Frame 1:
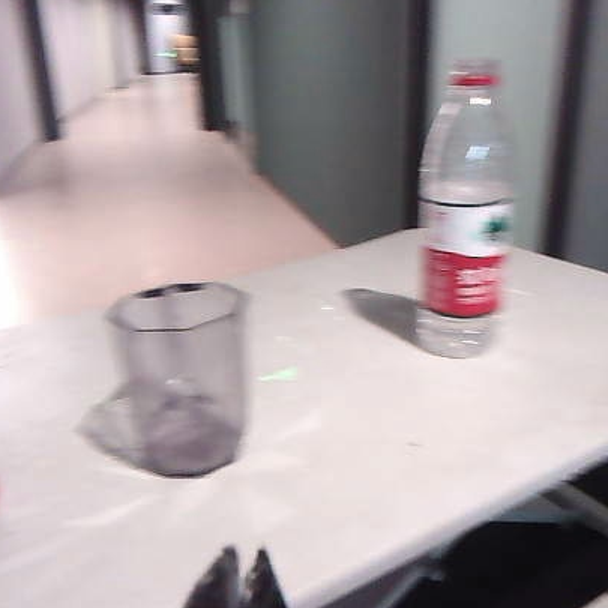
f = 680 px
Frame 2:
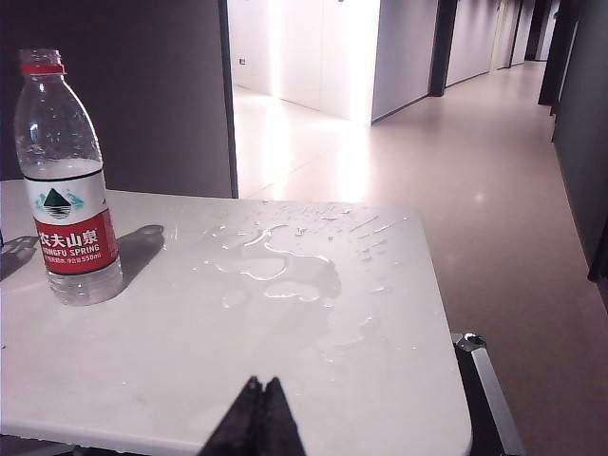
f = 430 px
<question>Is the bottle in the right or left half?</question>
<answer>left</answer>
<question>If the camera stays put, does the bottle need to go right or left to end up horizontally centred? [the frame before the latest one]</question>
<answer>left</answer>
